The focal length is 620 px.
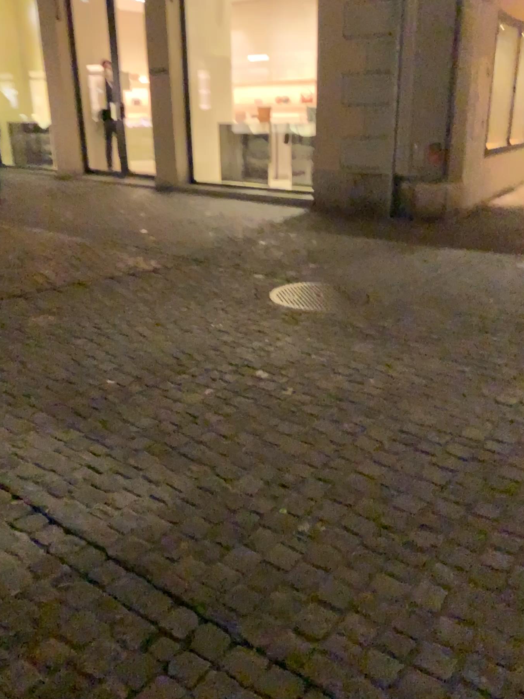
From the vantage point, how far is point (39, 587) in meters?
1.78

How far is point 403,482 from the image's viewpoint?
224cm

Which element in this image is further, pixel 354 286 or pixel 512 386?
pixel 354 286

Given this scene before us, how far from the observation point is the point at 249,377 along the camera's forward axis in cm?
311

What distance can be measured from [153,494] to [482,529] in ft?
3.64

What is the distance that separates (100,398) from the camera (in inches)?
114

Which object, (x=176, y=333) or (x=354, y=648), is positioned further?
(x=176, y=333)

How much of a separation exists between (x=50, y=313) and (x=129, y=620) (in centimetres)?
279

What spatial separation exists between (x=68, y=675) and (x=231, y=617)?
1.40 ft

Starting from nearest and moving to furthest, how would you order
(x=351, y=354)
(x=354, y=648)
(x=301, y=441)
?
(x=354, y=648), (x=301, y=441), (x=351, y=354)

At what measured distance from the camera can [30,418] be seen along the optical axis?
2738 mm

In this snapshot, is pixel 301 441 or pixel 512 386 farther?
pixel 512 386

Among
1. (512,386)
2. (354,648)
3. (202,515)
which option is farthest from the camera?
(512,386)

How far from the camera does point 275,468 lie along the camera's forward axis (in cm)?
234

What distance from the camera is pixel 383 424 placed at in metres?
2.64

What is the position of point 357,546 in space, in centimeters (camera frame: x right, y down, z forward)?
(29, 61, 193)

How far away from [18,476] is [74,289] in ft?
8.12

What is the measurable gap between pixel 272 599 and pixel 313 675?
257mm

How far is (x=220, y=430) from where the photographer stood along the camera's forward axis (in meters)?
2.61

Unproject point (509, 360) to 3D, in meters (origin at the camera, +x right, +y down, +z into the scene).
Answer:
(1.33, 0.06, 3.35)

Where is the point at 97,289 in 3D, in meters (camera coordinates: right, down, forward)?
(-1.21, -0.44, 4.59)

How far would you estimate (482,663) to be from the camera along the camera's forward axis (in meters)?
1.54

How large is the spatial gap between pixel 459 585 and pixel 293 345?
194 cm
